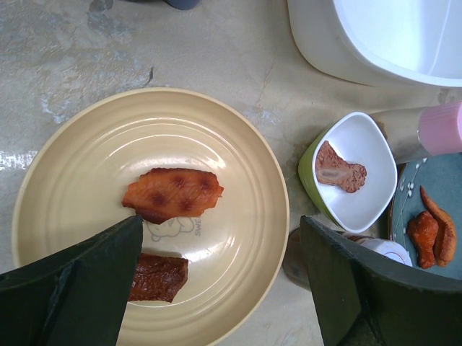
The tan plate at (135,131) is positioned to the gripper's left.
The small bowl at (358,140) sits 0.208 m from the gripper's fingertips.
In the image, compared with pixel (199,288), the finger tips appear higher.
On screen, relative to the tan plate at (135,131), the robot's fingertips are lower.
